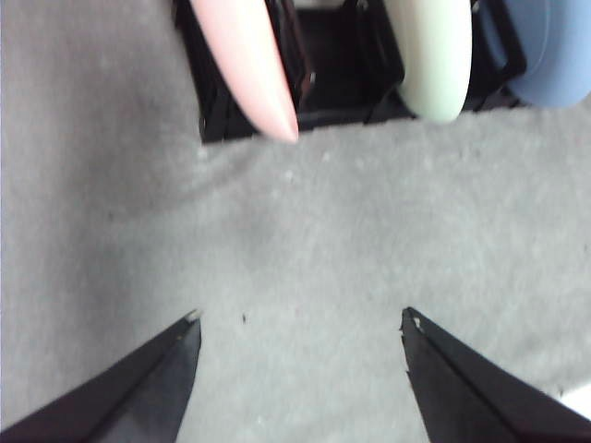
The horizontal and vertical correction to target the pink plate at (247, 65) is 32 millimetres left and 70 millimetres up.
Counting only the direction the gripper points, the pink plate at (247, 65) is ahead of the jaw tips by 148 millimetres.
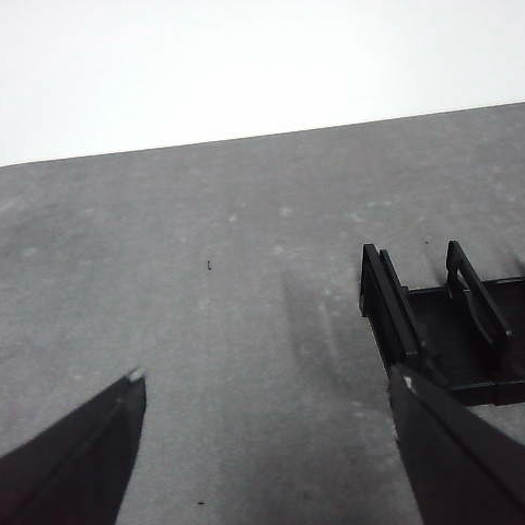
Counting only the direction the gripper points, the black rack at (490, 340) is ahead of the jaw tips by 235 millimetres.
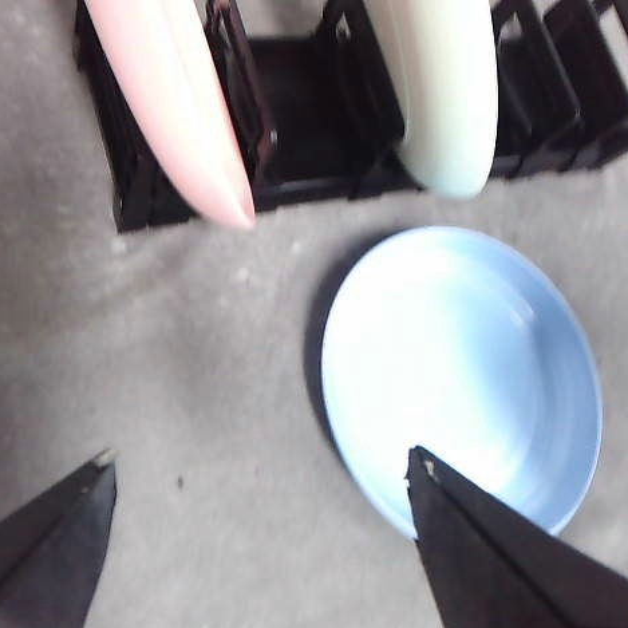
Counting only the direction the gripper points, the rack at (293, 94) is ahead of the jaw tips by 333 millimetres.
